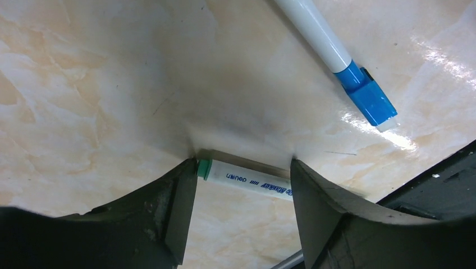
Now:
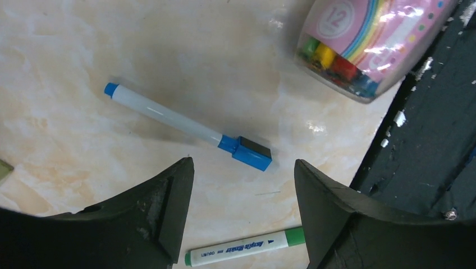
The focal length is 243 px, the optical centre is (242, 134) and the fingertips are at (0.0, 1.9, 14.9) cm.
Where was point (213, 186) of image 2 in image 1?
[280, 128]
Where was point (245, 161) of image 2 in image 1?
[361, 105]
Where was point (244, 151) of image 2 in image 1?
[373, 91]
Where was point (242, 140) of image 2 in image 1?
[368, 75]
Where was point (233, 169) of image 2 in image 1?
[321, 111]
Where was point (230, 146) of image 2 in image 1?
[354, 78]
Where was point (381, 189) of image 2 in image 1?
[461, 178]
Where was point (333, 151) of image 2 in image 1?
[451, 122]
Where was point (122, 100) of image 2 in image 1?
out of view
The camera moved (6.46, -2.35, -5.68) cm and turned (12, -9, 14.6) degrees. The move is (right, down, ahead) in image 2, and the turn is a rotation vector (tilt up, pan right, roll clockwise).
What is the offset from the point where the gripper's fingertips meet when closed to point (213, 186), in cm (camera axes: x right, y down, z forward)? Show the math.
Match in image 1: (280, 128)
Lens distortion: small
With the camera's turn undone = (280, 128) rotated by (-12, 9, -14.6) degrees = (325, 165)
Disparity in x = 325 - 213 = 112 px
Pixels from centre = 325 - 242 = 83 px
Depth = (focal length * move right - pixels from centre * move ahead) / disparity = (243 * 6.46 - 83 * (-5.68)) / 112 = (1569.78 - (-471.44)) / 112 = 2041.22 / 112 = 18.2 cm
Right of the camera = (x - centre x) * depth / focal length = (213 - 242) * 18.2 / 243 = -2.2 cm
Down from the camera = (y - centre y) * depth / focal length = (186 - 134) * 18.2 / 243 = 3.9 cm
From the fingertips = (right, down, depth) - fingertips = (-2.2, 3.9, 18.2) - (0.0, 1.9, 14.9) = (-2.2, 2.0, 3.3) cm
Between the fingers? no
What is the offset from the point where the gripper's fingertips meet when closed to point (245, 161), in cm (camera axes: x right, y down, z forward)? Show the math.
Match in image 1: (361, 105)
Lens distortion: small
With the camera's turn undone = (361, 105) rotated by (-12, 9, -14.6) degrees = (404, 119)
Disparity in x = 404 - 245 = 159 px
Pixels from centre = 404 - 242 = 162 px
Depth = (focal length * move right - pixels from centre * move ahead) / disparity = (243 * 6.46 - 162 * (-5.68)) / 159 = (1569.78 - (-920.16)) / 159 = 2489.94 / 159 = 15.7 cm
Right of the camera = (x - centre x) * depth / focal length = (245 - 242) * 15.7 / 243 = 0.2 cm
Down from the camera = (y - centre y) * depth / focal length = (161 - 134) * 15.7 / 243 = 1.7 cm
From the fingertips = (right, down, depth) - fingertips = (0.2, 1.7, 15.7) - (0.0, 1.9, 14.9) = (0.2, -0.2, 0.8) cm
Between the fingers? maybe
